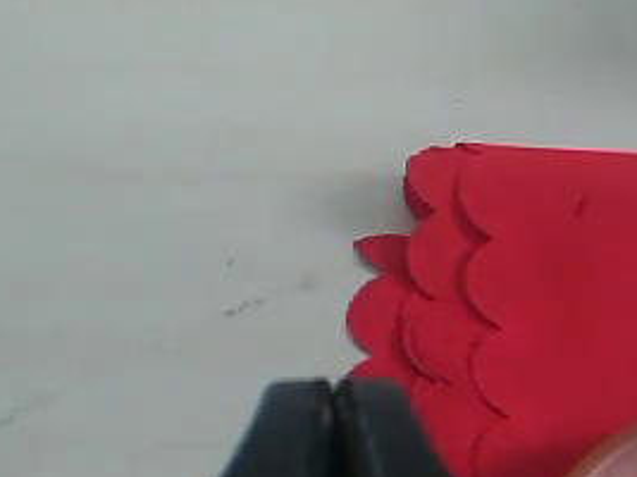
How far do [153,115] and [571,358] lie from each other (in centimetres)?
18.9

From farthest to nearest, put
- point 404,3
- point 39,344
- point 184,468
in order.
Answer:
point 404,3 → point 39,344 → point 184,468

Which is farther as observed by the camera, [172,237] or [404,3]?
[404,3]

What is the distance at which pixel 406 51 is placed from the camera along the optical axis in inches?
19.42

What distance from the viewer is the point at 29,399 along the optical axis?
0.341 m

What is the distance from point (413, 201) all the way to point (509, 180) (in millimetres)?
35

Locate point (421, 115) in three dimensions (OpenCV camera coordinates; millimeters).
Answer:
(40, -48, 457)

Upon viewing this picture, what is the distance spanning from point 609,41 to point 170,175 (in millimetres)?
207

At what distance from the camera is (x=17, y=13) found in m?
0.507

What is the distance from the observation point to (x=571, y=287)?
1.231ft

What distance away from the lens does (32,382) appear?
0.346 meters

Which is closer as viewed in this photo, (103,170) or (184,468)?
(184,468)

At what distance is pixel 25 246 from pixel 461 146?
0.525 ft

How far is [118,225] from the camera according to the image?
400 mm

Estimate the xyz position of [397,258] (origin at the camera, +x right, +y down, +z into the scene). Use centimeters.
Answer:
(2.6, 0.7, 38.8)

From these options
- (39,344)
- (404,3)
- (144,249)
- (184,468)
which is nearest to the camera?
(184,468)

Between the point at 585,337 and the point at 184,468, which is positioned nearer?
the point at 184,468

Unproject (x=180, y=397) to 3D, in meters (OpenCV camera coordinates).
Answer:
(-0.040, 0.045, 0.343)

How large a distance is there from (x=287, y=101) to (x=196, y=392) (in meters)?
0.154

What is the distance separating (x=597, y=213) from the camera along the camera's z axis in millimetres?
402

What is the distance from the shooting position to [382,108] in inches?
18.12

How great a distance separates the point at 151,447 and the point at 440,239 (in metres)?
0.120

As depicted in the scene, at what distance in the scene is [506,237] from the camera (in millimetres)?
390
